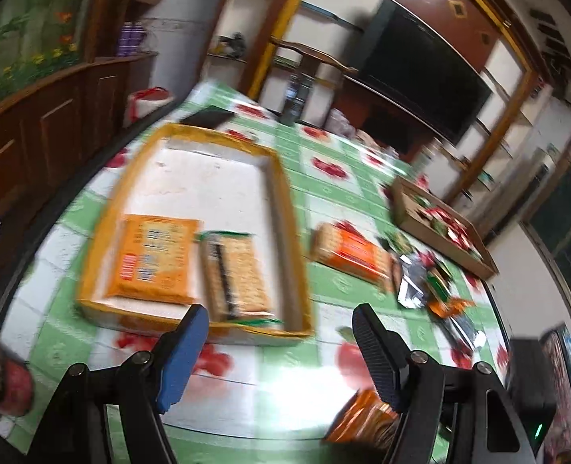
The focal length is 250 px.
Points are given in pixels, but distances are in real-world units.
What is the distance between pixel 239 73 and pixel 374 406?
1681 mm

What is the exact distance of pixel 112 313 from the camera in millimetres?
130

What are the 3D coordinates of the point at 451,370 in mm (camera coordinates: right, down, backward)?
(61, 49, -64)

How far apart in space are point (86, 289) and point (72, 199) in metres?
0.141

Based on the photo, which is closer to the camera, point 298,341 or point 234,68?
point 298,341

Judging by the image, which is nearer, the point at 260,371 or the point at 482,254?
the point at 260,371

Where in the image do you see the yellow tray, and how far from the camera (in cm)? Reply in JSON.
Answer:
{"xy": [292, 220], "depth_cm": 28.1}

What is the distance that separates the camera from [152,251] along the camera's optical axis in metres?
0.194

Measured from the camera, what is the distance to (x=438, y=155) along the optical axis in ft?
6.235

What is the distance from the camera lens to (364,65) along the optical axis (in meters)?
1.256

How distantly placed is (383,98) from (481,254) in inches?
57.51

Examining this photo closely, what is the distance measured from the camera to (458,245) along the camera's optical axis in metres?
0.433

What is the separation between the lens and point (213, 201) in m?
0.298

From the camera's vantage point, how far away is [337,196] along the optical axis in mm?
435

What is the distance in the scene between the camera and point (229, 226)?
28.0cm

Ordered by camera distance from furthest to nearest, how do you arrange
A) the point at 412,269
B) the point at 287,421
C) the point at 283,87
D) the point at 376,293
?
the point at 283,87, the point at 412,269, the point at 376,293, the point at 287,421

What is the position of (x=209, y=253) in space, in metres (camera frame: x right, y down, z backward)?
(-0.070, 0.020, -0.220)

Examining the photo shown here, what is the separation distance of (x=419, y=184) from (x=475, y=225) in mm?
2497
